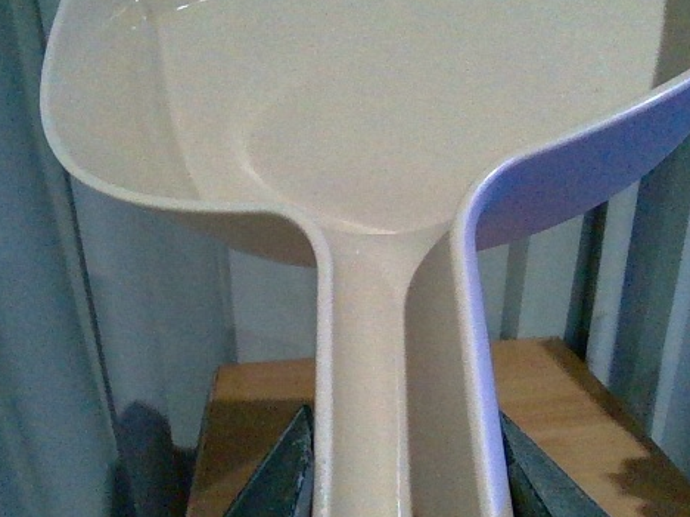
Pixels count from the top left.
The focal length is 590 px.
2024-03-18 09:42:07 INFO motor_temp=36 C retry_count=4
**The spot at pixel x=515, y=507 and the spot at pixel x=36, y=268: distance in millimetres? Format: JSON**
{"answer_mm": 679}

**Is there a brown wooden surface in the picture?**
Yes, there is.

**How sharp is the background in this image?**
Somewhat soft and grainy

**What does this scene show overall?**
A pale beige plastic scoop-shaped object, like a dustpan, fills much of the view, with dark gripper parts on either side of its narrow lower part. Behind it is a brown wooden surface. Grey-blue curtain-like folds or panels form the backdrop.

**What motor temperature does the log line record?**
36 C

